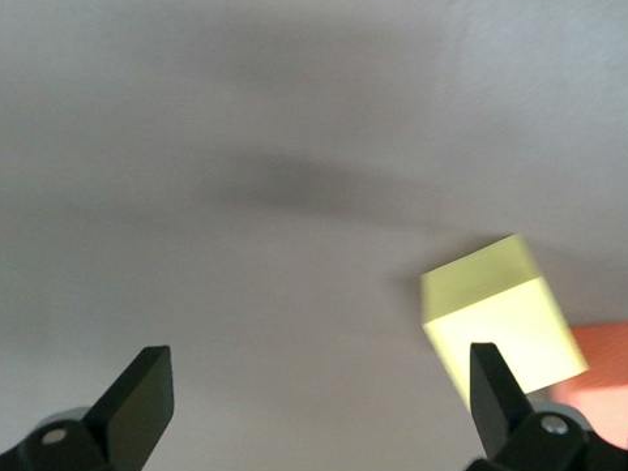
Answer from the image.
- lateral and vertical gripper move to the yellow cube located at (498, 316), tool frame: 8.7 centimeters to the right, then 2.9 centimeters down
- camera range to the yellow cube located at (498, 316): 26.5 centimeters
